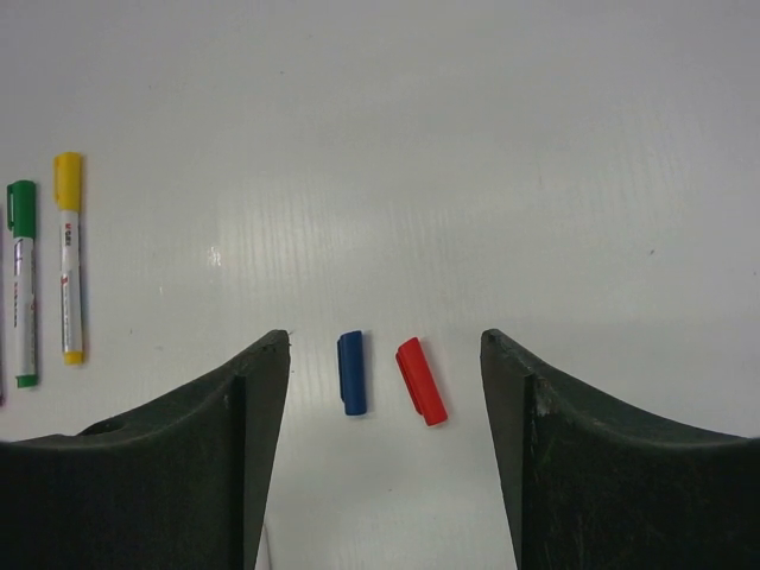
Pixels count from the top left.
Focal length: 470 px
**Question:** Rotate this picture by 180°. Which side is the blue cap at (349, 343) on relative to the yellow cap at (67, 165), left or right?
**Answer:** Left.

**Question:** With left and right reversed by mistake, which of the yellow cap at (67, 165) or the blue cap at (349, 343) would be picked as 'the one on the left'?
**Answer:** The blue cap.

